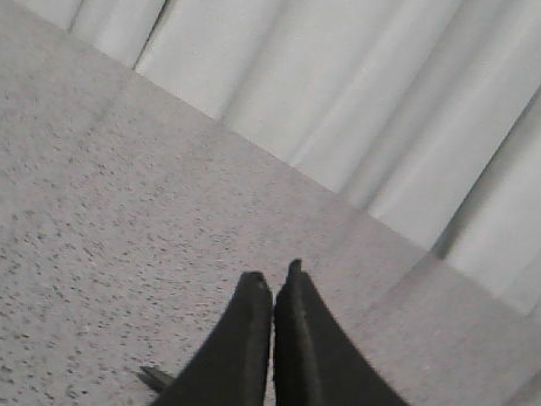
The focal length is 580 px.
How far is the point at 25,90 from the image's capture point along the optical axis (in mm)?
402

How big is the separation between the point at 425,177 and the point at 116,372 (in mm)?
463

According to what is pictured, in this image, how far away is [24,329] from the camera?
0.744ft

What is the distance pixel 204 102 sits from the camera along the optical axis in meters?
0.589

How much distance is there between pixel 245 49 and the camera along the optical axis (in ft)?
1.861

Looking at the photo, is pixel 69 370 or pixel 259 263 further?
pixel 259 263

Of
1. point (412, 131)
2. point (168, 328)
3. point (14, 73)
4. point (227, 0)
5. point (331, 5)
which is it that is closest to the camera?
point (168, 328)

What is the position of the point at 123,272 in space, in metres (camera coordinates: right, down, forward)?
(-0.073, 0.034, 0.294)

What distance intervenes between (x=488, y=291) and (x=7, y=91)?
556 mm

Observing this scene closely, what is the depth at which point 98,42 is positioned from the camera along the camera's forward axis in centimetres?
56.3

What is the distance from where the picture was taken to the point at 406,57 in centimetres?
56.9

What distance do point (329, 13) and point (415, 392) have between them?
1.237 feet

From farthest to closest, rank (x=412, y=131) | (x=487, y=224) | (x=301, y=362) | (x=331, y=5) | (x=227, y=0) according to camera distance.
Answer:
(x=487, y=224), (x=412, y=131), (x=331, y=5), (x=227, y=0), (x=301, y=362)

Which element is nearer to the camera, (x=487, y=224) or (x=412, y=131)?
(x=412, y=131)

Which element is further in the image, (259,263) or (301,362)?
(259,263)

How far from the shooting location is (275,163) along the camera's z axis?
0.595 metres

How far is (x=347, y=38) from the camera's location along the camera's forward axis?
577 mm

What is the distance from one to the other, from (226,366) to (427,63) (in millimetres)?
582

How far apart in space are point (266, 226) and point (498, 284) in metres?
0.371

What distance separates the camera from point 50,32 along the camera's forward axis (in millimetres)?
534

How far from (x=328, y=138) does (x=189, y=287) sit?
1.068 ft

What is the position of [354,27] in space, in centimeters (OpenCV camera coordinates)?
(8.5, -17.8, 57.2)

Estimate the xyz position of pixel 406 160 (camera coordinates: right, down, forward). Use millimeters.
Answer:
(150, -46, 631)
